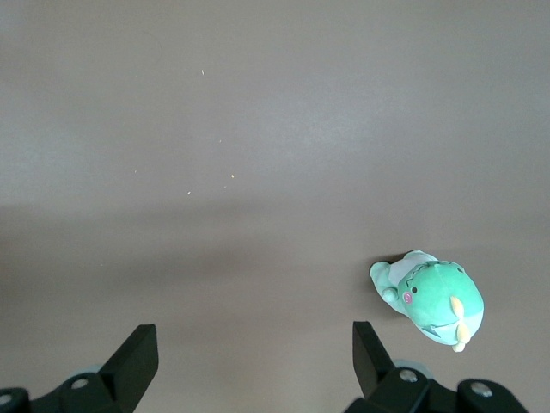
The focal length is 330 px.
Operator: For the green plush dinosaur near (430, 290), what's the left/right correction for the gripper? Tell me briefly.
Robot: Best guess: 0.216 m right.
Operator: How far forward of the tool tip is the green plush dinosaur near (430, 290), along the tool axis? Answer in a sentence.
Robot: That'd be 0.263 m.
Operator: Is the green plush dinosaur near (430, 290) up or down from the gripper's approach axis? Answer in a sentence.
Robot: Move down.
